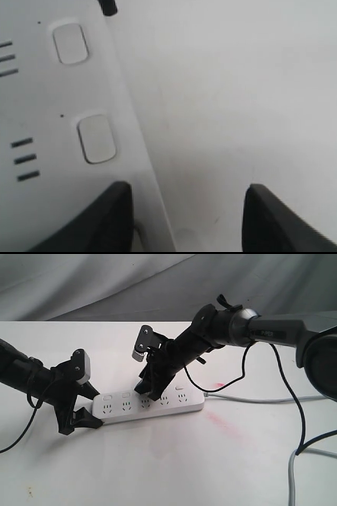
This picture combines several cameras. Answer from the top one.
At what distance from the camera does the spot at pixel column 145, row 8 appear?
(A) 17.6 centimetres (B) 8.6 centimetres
(A)
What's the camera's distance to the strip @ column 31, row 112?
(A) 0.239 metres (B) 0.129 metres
(B)
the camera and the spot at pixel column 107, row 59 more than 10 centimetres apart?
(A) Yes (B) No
(A)
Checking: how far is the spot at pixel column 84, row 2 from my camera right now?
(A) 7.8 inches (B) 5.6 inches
(B)
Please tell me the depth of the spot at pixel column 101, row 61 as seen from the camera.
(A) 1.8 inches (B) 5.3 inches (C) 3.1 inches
(B)
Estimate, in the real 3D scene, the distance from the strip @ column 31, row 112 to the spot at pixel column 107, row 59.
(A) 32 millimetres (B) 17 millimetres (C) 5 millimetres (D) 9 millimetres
(A)
